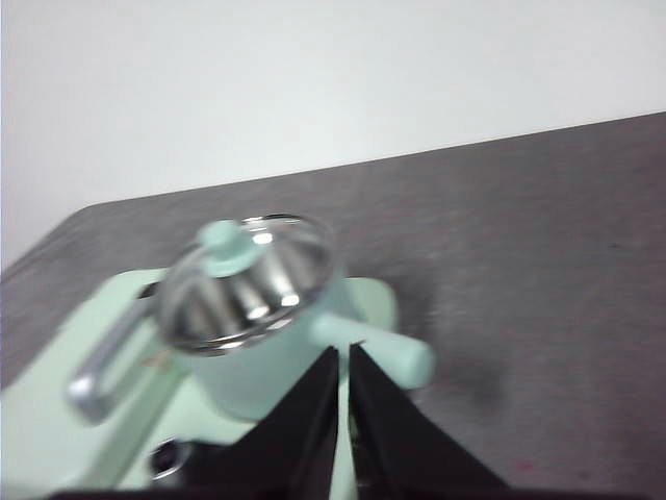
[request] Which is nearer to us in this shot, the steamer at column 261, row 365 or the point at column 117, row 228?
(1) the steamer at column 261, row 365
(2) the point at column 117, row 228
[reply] 1
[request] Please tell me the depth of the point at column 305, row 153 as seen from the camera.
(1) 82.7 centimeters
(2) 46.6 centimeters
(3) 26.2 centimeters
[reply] 1
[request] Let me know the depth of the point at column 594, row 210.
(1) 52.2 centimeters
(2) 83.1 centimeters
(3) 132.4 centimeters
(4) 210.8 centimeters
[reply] 1
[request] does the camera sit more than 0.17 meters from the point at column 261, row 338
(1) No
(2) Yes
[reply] 2
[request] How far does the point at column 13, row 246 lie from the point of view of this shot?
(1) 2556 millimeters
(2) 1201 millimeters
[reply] 2
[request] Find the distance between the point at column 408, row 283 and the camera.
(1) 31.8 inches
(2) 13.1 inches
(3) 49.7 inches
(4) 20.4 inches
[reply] 4
